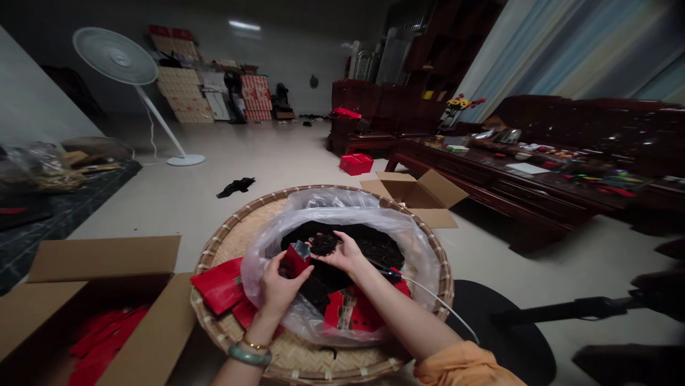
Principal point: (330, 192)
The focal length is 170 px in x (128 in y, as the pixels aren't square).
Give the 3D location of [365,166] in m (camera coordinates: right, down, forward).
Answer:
(0.383, -0.376, 1.826)

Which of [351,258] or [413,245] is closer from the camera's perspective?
[351,258]

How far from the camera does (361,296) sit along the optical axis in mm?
375

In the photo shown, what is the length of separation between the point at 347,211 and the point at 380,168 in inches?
62.59

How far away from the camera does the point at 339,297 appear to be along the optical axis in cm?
36.4

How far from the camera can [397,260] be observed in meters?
0.494

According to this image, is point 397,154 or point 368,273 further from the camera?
point 397,154

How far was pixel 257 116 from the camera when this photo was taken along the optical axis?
14.346ft

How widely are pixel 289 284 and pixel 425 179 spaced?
1.211 m

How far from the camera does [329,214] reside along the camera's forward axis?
0.419 m

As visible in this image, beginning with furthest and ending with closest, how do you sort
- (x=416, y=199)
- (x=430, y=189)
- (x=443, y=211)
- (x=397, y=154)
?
(x=397, y=154) > (x=416, y=199) > (x=430, y=189) > (x=443, y=211)

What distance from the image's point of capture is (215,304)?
1.145 ft

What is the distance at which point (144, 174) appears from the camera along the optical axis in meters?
1.634

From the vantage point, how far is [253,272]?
14.07 inches

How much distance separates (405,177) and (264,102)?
4.643m

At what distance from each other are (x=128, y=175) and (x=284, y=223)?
207.7 cm

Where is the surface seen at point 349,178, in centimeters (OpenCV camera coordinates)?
(19.6, -19.2, 174.8)

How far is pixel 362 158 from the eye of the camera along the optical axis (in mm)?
1843

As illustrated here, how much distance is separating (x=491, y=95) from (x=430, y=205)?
2.749 m

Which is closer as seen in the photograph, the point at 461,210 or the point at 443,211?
the point at 443,211

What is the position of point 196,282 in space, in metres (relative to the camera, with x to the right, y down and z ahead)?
(-0.308, 0.273, 0.382)

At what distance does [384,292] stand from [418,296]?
183 mm

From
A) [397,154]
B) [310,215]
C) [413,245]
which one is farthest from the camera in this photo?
[397,154]
